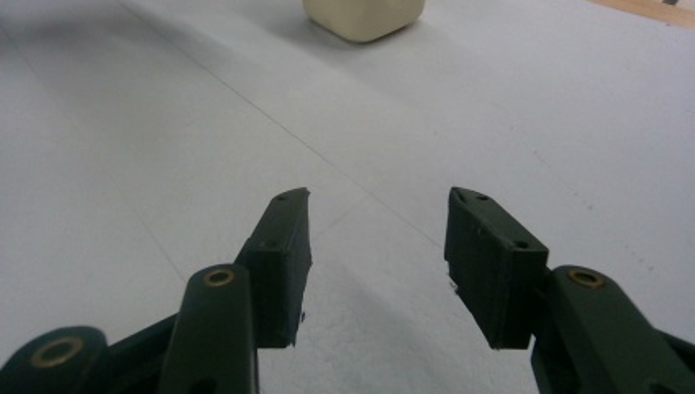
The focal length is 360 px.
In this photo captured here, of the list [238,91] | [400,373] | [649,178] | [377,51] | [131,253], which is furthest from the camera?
[377,51]

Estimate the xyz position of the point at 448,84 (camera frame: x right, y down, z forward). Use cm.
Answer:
(6.9, -7.5, 24.0)

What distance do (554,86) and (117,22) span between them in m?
0.355

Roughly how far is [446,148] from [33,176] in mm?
228

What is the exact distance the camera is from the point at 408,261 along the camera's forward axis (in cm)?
15.8

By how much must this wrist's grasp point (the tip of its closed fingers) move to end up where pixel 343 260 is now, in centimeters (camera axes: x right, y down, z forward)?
(-1.0, 2.2, 4.6)

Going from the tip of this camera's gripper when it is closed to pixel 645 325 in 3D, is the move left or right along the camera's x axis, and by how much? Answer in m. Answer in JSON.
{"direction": "right", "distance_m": 0.038}

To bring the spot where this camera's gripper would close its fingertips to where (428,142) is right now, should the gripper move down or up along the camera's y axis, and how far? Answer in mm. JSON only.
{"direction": "up", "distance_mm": 38}

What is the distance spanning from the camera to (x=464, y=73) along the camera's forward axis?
9.81 inches

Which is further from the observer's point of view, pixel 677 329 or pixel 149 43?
pixel 149 43

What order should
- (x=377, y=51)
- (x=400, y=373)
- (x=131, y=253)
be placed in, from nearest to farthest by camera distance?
(x=400, y=373)
(x=131, y=253)
(x=377, y=51)

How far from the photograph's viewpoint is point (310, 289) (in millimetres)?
150

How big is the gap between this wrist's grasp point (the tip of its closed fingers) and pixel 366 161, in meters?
0.088

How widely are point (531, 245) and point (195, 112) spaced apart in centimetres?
21.4

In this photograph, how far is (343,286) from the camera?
0.495 feet

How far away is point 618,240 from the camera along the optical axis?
16.4 centimetres

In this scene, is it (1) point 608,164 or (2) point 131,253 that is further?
(1) point 608,164

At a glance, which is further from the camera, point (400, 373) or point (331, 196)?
point (331, 196)

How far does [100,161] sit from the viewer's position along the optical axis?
200 millimetres

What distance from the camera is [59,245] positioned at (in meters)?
0.166

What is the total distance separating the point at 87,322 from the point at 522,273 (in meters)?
0.161

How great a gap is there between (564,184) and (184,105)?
23.0 centimetres

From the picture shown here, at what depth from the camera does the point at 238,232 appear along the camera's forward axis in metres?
0.169

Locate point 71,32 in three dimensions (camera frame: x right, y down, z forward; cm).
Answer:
(-23.1, -13.8, 29.7)

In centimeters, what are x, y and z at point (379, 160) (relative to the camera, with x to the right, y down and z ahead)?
(1.8, -2.0, 19.7)

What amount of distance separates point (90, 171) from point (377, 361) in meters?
0.181

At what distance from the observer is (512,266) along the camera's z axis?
70 millimetres
